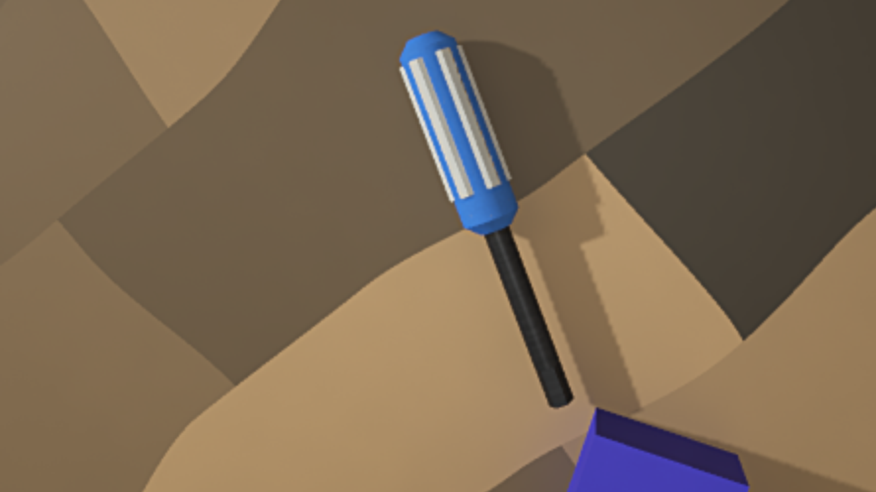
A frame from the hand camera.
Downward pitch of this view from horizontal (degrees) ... 76
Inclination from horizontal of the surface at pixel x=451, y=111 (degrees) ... 7
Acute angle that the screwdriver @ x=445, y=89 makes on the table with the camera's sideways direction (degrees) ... 69
